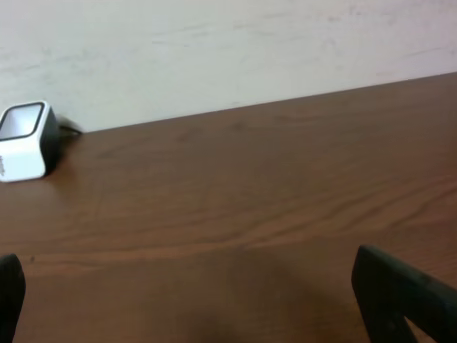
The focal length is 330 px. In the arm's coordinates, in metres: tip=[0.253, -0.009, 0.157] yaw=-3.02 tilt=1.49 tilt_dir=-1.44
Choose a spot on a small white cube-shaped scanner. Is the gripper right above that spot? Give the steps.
Small white cube-shaped scanner: at (22, 148)
Spot straight below the gripper: below the picture
Offset right in the picture ~ -0.255 m
Offset up in the picture ~ 0.356 m
Picture right, in the arm's axes = (cos(yaw), sin(yaw)) = (cos(-3.02), sin(-3.02)) = (-0.993, -0.121)
Picture up, in the arm's axes = (-sin(yaw), cos(yaw)) = (0.121, -0.993)
Move = offset right * picture right + offset up * picture up = -0.255 * (-0.993, -0.121) + 0.356 * (0.121, -0.993) = (0.296, -0.323) m
Goal = tip + move = (0.253, -0.009) + (0.296, -0.323) = (0.549, -0.332) m
Length of the move = sqrt(0.296**2 + (-0.323)**2) = 0.438 m
Lined up (within 0.02 m)? 0.438 >= 0.02, so no
